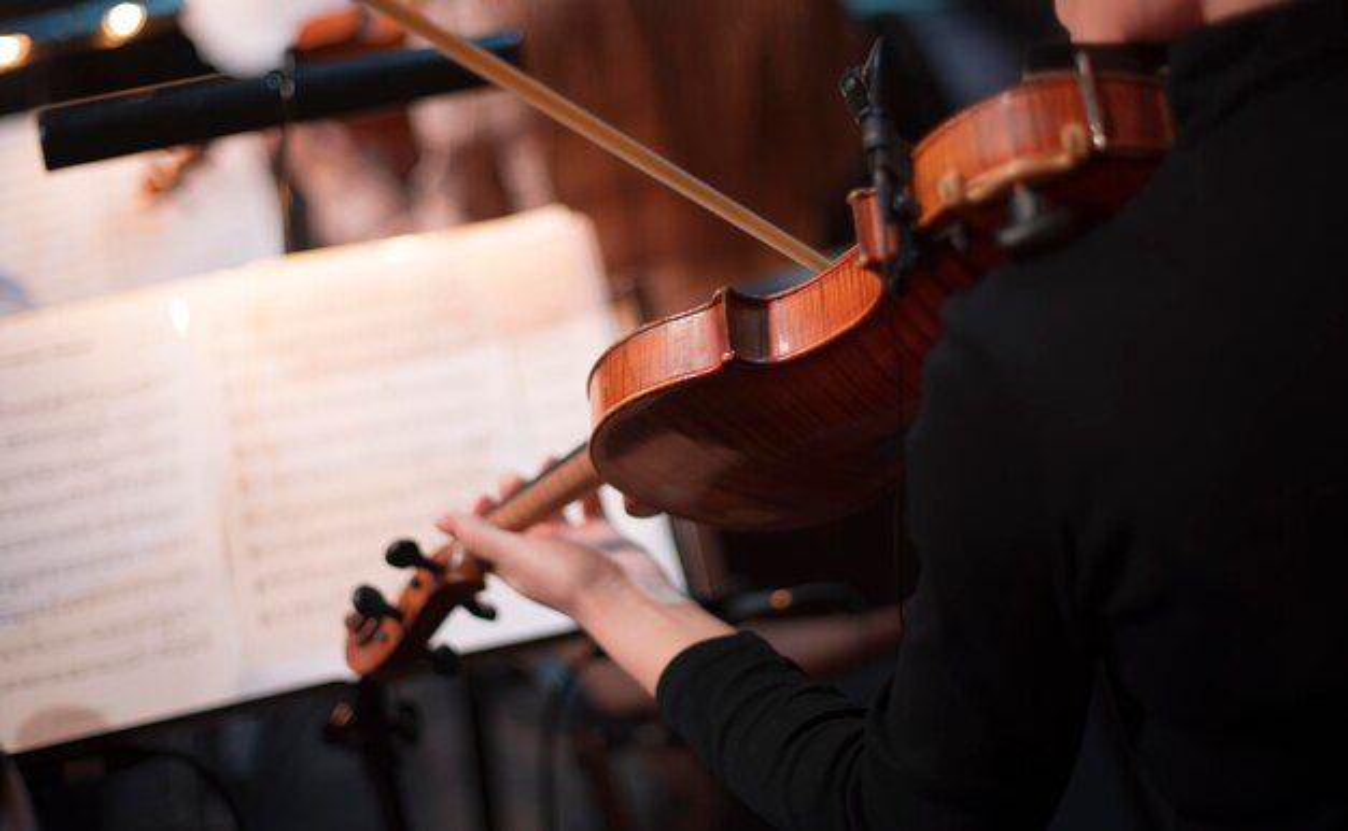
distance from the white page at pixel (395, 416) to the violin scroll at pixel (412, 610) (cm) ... 15
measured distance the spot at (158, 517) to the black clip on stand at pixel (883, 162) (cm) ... 54
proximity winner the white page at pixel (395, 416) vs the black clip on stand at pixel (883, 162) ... black clip on stand
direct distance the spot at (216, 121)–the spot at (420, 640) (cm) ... 37
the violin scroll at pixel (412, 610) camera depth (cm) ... 91
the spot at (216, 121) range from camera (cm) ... 104
